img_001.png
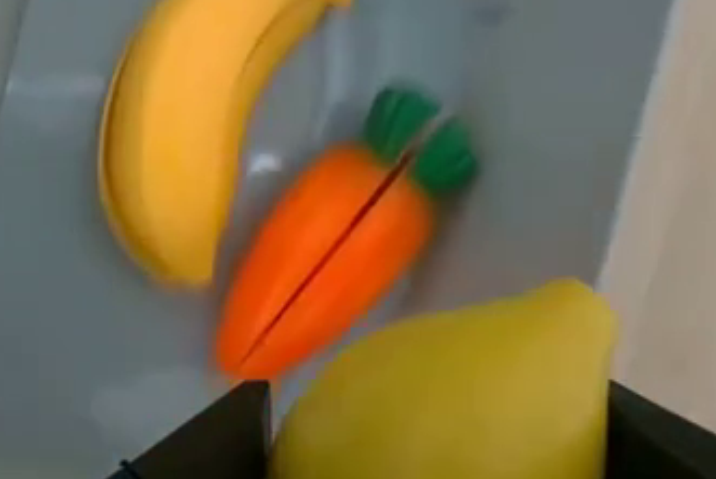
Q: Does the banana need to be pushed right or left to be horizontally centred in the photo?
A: right
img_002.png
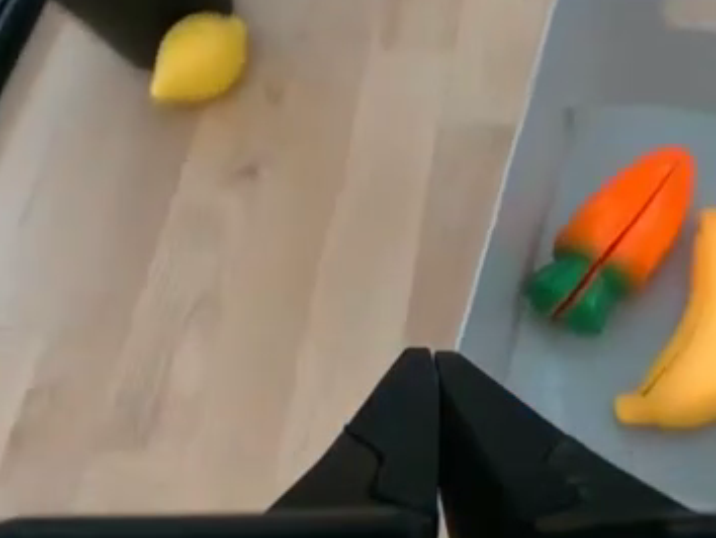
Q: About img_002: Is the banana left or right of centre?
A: right
